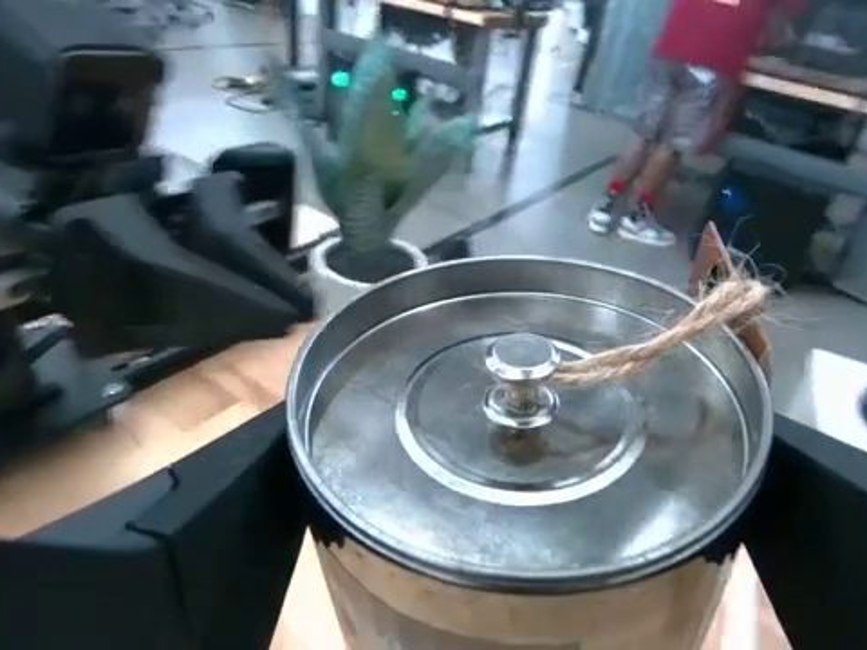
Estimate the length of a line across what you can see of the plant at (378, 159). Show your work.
Real size ≈ 13.1 cm
Endpoints: (316, 179), (477, 129)
Size in pixels = sqrt((477 - 316)^2 + (179 - 129)^2) = 169 px
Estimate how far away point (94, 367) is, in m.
0.407
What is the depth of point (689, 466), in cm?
8.8
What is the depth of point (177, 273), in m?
0.208
